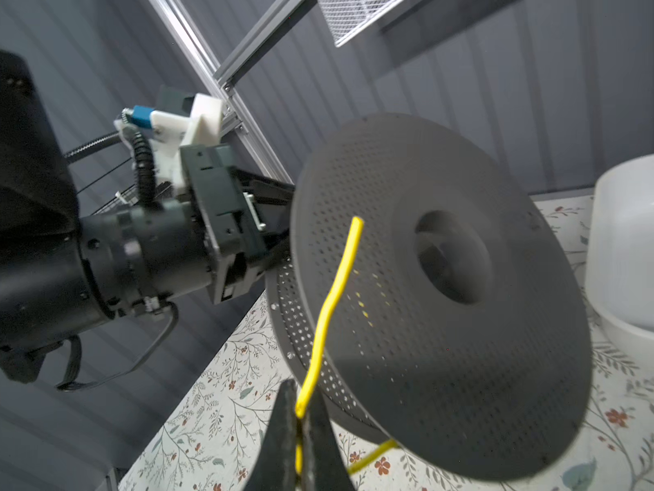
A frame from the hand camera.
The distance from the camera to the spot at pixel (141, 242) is 0.134 meters.
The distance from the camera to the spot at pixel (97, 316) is 0.128 meters.
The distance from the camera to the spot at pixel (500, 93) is 0.450 meters.
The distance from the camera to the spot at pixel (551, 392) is 0.151 meters.
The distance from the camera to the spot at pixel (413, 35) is 0.449 meters.
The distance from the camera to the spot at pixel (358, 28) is 0.356 meters.
